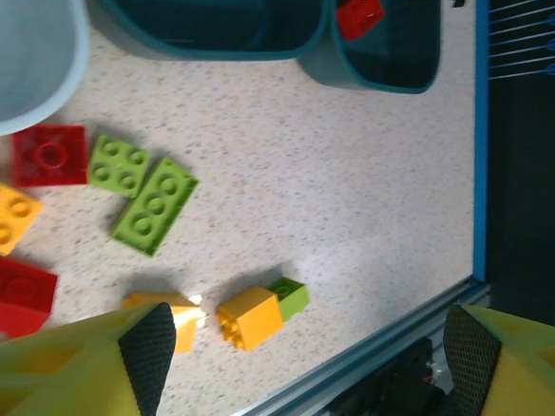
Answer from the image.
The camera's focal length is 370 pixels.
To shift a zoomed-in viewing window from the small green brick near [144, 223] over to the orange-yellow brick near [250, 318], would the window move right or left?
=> right
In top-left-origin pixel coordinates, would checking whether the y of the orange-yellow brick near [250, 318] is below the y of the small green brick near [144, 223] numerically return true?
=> no
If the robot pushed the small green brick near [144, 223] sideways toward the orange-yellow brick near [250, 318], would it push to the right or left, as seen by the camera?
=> right
